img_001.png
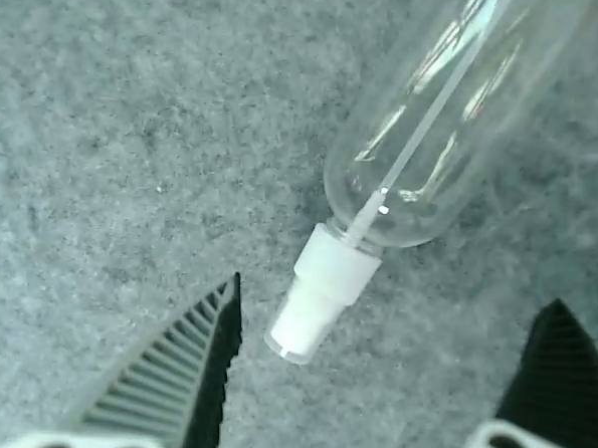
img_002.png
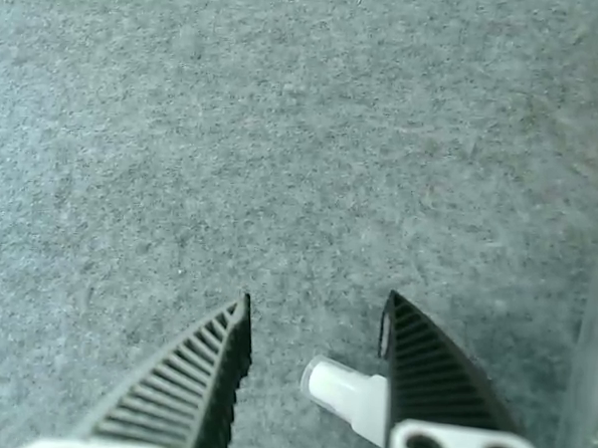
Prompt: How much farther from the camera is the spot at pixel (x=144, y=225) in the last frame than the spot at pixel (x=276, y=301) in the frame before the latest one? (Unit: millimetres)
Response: 72

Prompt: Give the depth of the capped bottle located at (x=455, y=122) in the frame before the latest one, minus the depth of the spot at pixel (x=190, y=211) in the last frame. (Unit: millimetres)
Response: -87

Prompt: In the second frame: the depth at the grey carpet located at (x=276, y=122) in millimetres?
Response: 270

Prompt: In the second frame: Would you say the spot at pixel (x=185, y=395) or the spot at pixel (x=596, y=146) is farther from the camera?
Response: spot at pixel (x=596, y=146)

